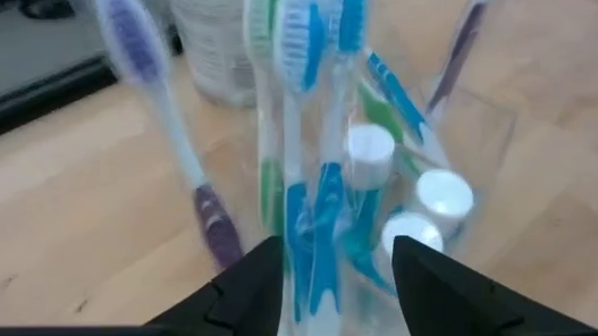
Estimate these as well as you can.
Ranking point (311, 232) and point (124, 158) by distance from the camera, which comes out farther? Use a full sentence. Seen from the camera, of point (311, 232) and point (124, 158) the further one is point (124, 158).
ok so point (502, 238) and point (387, 36), which one is further away from the camera in this shot
Use a full sentence. Given point (502, 238) and point (387, 36), the farther one from the lens is point (387, 36).
Is point (362, 24) farther from the camera than point (212, 215)? No.
I need to know if point (186, 152) is closer than 9cm to the camera. No.
